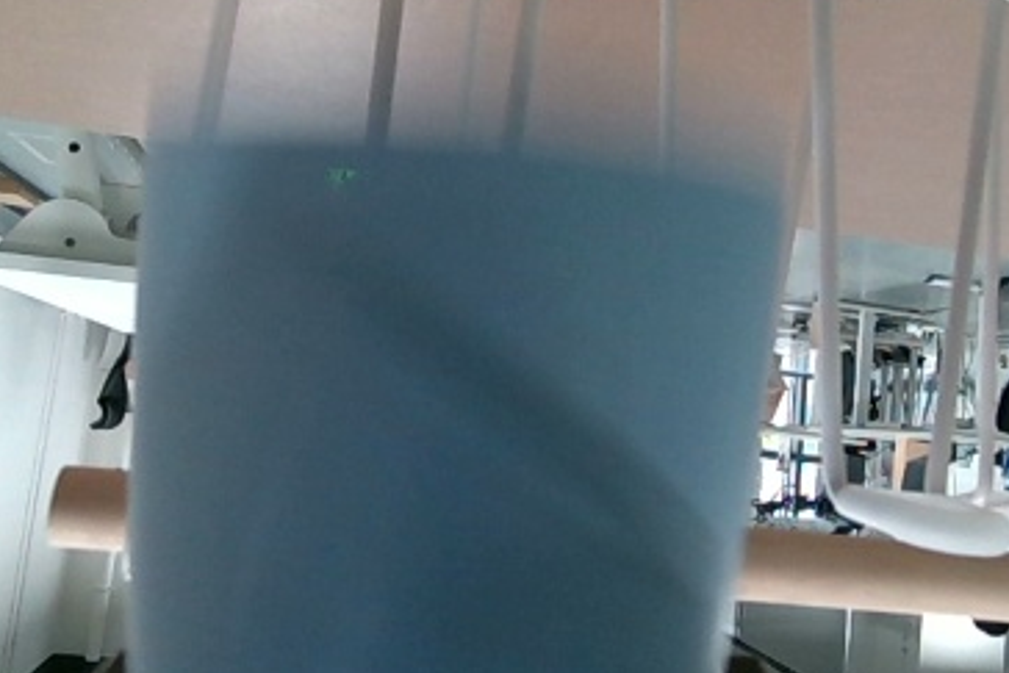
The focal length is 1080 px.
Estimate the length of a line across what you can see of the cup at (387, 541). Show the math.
Physical size ≈ 6.1 cm
Endpoints: (130, 533), (734, 553)
Size in the image = √((734 − 130)² + (553 − 533)²) = 604 px
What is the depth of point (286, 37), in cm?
42.7
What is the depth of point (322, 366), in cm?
9.6
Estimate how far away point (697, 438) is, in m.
0.105
